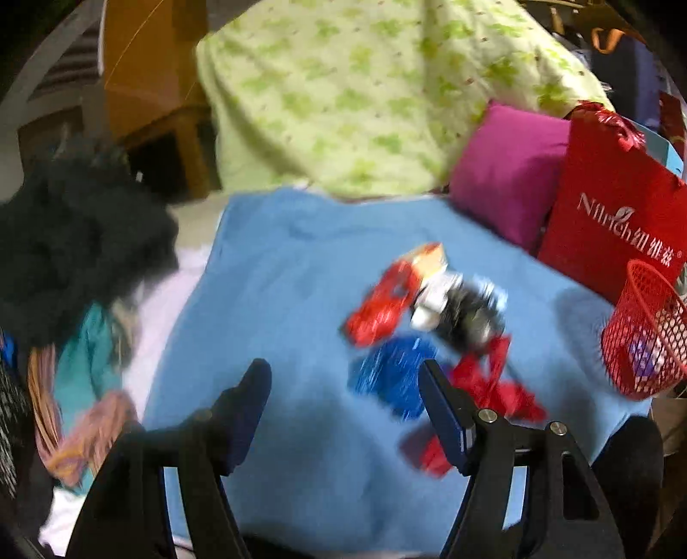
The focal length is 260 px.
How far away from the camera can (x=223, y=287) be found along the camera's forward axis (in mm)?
503

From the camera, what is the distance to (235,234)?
2.026ft

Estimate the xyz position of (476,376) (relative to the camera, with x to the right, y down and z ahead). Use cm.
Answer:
(14.6, 8.9, 25.3)

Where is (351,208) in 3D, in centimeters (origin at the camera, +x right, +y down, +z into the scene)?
(2.3, -24.4, 72.4)

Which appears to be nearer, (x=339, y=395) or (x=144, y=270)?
(x=339, y=395)

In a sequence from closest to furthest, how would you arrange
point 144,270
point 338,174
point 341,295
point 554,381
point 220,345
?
point 554,381 → point 220,345 → point 341,295 → point 144,270 → point 338,174

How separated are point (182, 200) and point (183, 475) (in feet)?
3.514

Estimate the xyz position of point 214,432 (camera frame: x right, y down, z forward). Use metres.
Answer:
(-0.039, 0.042, 0.066)

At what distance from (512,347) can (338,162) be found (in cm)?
78.2

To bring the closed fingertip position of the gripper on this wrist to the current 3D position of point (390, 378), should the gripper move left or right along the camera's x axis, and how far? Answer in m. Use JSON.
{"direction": "right", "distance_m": 0.051}

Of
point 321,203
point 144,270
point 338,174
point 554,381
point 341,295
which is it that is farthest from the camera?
point 338,174

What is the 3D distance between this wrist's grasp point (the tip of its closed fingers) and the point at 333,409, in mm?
190

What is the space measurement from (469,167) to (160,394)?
84.6cm

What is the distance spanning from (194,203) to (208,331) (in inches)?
24.67

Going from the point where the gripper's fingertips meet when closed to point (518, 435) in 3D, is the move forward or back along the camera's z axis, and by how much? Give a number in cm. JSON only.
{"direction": "back", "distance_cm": 6.7}

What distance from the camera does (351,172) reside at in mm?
834

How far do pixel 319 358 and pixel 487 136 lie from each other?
2.274ft

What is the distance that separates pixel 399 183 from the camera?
2.766 ft

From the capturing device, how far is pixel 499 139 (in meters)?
0.501

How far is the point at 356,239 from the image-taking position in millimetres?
587

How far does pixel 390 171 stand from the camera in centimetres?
84.3

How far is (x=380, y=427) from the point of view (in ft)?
0.877

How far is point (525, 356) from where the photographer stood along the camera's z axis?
0.978ft

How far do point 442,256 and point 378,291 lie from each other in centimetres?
13.5

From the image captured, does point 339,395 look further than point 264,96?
No

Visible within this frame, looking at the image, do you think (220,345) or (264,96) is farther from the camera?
(264,96)

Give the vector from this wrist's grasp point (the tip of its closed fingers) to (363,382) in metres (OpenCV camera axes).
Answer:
(0.025, 0.069, 0.170)
